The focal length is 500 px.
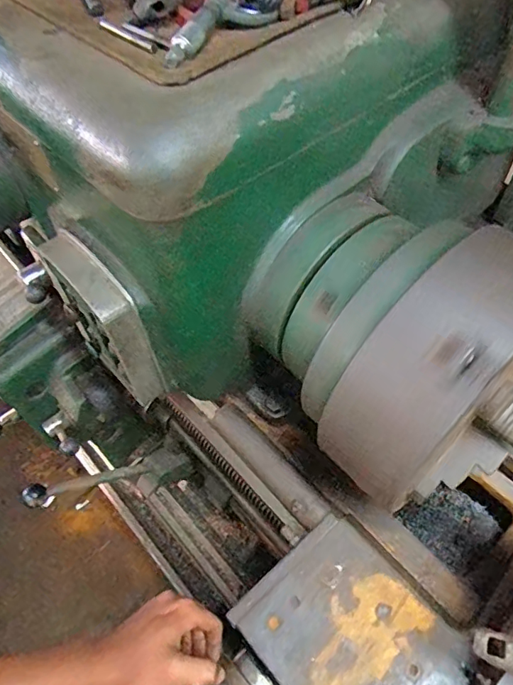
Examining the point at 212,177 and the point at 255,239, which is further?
the point at 255,239

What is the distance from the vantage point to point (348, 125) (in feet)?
1.331

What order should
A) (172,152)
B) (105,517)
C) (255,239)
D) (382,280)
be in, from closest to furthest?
(172,152) → (382,280) → (255,239) → (105,517)

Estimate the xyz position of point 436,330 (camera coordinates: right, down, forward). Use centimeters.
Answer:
(12.2, -0.8, 33.5)

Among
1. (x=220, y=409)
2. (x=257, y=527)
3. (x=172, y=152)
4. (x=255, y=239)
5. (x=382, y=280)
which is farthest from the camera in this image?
(x=257, y=527)

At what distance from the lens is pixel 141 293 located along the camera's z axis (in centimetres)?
43.0

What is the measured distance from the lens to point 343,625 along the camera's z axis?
445 millimetres

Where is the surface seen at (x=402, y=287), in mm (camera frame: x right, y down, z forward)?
(104, -39, 354)

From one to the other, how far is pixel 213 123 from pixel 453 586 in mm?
466

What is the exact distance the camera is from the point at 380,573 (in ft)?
1.539

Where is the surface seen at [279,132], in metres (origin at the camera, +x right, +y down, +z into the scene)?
(0.017, -0.153, 0.363)

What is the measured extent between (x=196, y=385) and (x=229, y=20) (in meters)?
0.322

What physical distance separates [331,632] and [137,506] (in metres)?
0.639

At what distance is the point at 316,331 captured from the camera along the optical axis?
41.5 cm

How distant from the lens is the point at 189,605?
49.7 centimetres

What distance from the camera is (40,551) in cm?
142.6

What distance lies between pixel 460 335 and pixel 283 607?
0.302 metres

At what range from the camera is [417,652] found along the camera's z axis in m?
0.431

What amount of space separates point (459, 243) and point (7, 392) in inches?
23.98

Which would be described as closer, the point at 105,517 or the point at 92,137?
the point at 92,137

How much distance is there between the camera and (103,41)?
1.318 feet

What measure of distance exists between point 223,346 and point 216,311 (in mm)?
46

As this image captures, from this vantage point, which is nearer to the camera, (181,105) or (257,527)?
(181,105)
